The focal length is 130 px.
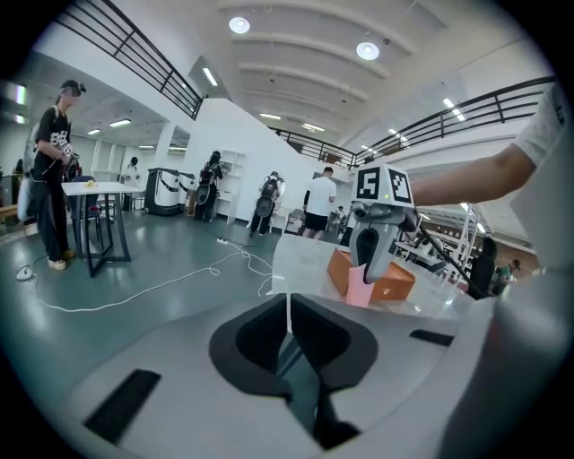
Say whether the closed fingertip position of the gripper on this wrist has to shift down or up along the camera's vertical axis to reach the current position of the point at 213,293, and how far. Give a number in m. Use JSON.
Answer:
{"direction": "down", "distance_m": 0.543}

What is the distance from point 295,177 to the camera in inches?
146.38

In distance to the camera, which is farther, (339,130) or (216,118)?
(339,130)

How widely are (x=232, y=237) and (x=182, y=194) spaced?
6.898 feet

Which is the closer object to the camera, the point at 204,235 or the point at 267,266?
the point at 267,266

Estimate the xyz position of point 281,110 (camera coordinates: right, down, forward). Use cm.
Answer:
(-33.2, -673.6, 624.2)

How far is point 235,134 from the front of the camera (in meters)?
3.255

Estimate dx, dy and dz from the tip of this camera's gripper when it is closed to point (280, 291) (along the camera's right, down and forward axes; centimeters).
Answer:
(-2.3, 8.5, 17.4)

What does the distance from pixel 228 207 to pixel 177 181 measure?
1547mm

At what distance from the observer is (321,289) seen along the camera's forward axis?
331mm

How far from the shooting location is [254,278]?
5.005 ft

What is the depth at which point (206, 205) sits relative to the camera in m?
2.953

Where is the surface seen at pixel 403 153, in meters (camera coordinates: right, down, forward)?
(2.672, -1.745, 2.315)

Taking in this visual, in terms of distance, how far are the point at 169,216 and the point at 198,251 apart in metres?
1.877

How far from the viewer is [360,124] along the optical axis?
190.95 inches

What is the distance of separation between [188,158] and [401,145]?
627.0cm

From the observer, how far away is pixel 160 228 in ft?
6.274

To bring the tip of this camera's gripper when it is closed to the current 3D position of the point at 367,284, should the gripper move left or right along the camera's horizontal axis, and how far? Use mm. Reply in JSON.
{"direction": "right", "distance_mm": 127}

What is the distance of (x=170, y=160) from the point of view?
4571 mm

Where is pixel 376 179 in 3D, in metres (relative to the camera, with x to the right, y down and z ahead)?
(0.143, -0.080, 0.188)

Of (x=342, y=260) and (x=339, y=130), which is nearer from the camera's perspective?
(x=342, y=260)

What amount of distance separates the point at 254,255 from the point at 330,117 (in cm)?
805.6

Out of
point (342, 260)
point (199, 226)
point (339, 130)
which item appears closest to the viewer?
point (342, 260)

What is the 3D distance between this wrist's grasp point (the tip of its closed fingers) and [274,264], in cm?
29.9

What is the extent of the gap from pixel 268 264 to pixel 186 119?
4.682 meters

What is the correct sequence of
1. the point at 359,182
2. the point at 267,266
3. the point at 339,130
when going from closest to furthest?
the point at 359,182 < the point at 267,266 < the point at 339,130

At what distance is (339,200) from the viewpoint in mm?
6082
